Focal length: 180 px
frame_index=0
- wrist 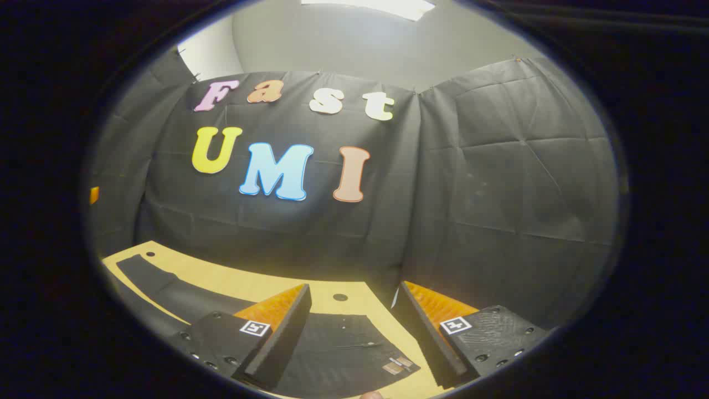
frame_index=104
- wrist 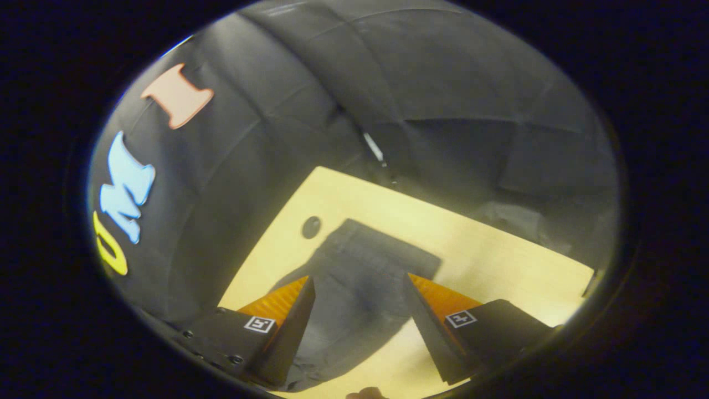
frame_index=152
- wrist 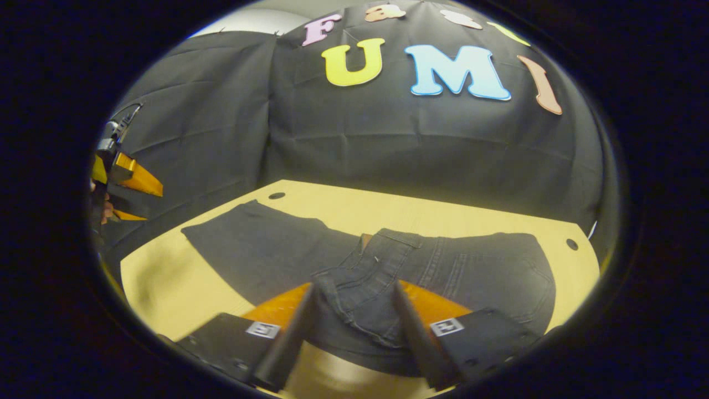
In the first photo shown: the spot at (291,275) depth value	0.692 m
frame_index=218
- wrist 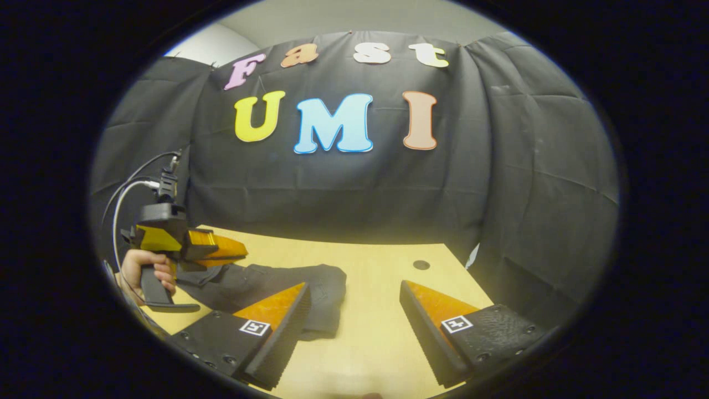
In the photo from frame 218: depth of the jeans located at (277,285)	0.314 m
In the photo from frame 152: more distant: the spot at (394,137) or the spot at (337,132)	The spot at (337,132)
